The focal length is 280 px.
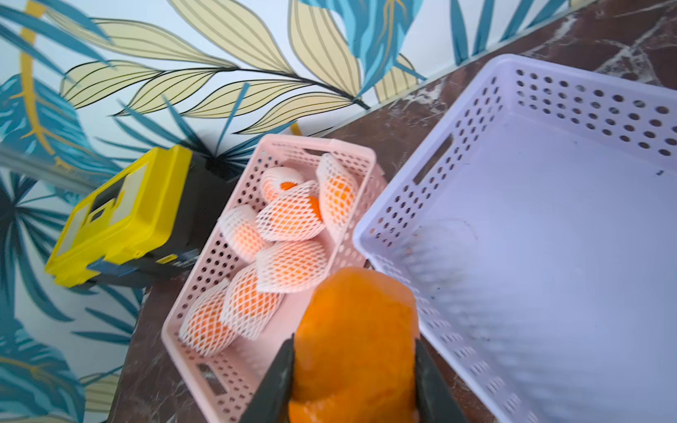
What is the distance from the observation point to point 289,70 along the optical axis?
1.492 ft

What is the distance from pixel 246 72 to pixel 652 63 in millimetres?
528

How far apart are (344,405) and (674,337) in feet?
0.974

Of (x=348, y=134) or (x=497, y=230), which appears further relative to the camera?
(x=348, y=134)

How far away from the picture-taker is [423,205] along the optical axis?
1.132 feet

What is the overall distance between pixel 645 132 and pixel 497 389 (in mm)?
246

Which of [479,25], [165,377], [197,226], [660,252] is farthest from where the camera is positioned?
[165,377]

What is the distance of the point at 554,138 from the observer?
11.92 inches

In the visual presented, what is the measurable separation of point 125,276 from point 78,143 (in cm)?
27.5

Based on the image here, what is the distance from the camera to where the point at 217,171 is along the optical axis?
0.677m

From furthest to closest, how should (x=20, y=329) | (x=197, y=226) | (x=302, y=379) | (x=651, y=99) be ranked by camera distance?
(x=20, y=329), (x=197, y=226), (x=651, y=99), (x=302, y=379)

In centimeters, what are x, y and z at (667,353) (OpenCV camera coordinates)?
(25.5, 10.2, 20.9)

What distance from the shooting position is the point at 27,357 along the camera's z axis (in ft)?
1.887

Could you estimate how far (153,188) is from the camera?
45.6 centimetres

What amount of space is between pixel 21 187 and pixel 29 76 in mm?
279

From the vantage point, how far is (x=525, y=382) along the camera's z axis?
0.823ft

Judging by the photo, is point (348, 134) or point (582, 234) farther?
point (348, 134)

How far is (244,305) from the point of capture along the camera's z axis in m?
0.403

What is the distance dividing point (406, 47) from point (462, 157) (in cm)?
20.2

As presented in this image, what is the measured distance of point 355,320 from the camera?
0.287 ft

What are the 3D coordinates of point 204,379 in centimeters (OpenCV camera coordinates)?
(-17.7, 20.7, 38.9)

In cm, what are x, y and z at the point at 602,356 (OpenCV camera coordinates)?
(22.1, 11.3, 22.9)

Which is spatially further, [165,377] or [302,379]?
[165,377]
